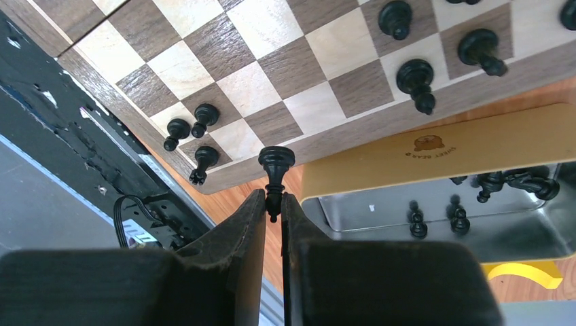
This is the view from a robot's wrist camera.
### How far into the scene is point column 393, row 47, counting from the camera? Give it in inches.
6.0

### Camera-to-point column 198, row 214 range? Give it in inches.
12.9

### Kindly provide the distance between point column 198, row 214 and point column 423, row 54. Give it in inches.
10.6

### how far point column 214, row 142 from point column 454, row 180
Give it in inches.
7.2

### Give me the direct distance from point column 429, row 91 to point column 393, row 47. Give it in inches.
1.2

### So how much further back is point column 214, row 142 than point column 382, row 23, then? Give it in inches.
2.8

### i need the depth for point column 429, row 91
Give it in inches.
5.7

